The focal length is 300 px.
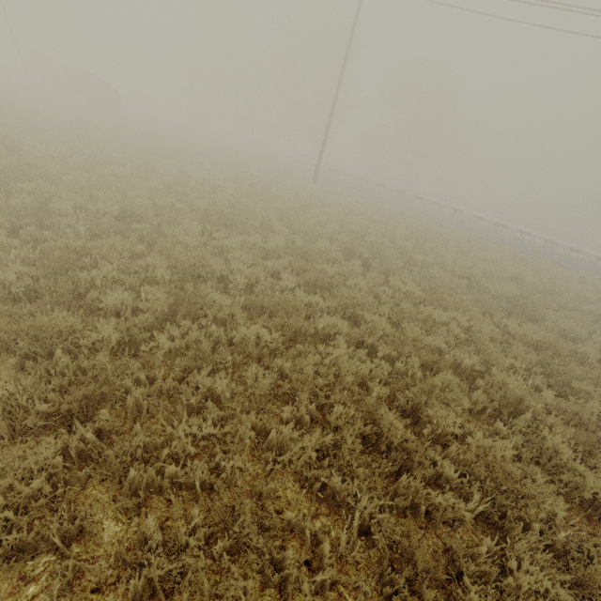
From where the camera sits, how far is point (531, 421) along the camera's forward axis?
4.84 m

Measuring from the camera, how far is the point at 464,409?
4.91 m

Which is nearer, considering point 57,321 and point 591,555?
point 591,555

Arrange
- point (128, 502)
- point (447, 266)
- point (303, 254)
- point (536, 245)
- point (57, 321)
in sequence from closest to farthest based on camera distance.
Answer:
point (128, 502)
point (57, 321)
point (303, 254)
point (447, 266)
point (536, 245)

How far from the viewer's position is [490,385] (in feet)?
17.7

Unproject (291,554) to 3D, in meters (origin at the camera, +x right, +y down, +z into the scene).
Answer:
(-0.07, 2.11, 2.50)

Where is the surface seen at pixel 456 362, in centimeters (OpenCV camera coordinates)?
(311, 124, 598)

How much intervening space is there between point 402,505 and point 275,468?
1.44m

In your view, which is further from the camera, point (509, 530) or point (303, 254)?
point (303, 254)

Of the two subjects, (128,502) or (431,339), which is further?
(431,339)

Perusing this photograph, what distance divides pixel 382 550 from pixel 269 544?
1.28m

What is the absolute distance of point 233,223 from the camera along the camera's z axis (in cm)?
929

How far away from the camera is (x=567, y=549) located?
10.8 ft

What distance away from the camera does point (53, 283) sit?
192 inches

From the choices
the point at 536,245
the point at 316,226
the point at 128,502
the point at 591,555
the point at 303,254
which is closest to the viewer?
the point at 128,502

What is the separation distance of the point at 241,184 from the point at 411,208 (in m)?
16.6

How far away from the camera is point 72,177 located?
8.85 metres

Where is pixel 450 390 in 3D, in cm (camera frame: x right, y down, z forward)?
(249, 149, 500)

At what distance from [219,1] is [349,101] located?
71.9 ft

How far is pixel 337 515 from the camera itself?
3152 mm
